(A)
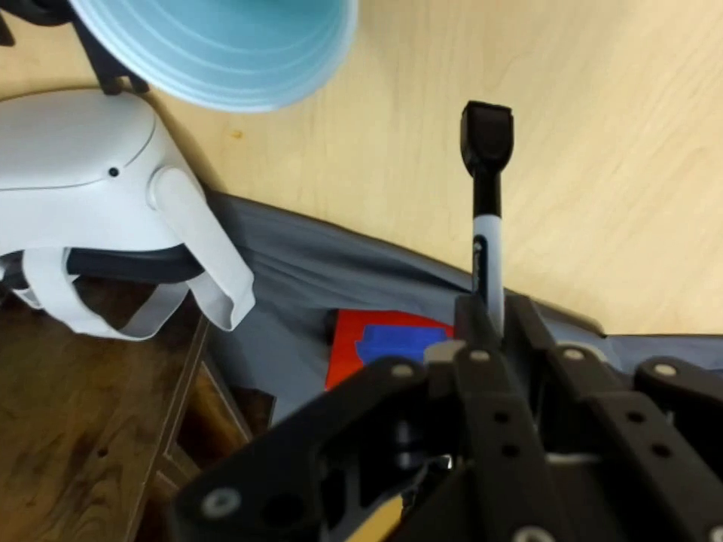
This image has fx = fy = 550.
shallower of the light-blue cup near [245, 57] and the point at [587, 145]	the light-blue cup near [245, 57]
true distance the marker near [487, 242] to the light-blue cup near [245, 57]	13 centimetres
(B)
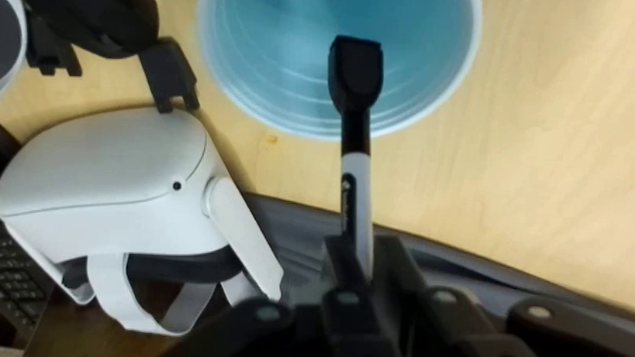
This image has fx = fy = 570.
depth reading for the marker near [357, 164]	17 centimetres
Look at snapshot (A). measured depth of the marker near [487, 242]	17 centimetres
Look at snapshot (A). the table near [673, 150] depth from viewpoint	35 centimetres
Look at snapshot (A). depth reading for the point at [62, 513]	37 centimetres
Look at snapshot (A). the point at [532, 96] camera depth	33 centimetres
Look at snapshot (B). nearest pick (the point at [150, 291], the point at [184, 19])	the point at [184, 19]
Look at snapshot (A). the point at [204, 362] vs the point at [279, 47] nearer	the point at [279, 47]
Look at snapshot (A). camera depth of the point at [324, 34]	21 centimetres
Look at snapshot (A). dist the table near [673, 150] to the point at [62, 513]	46 centimetres
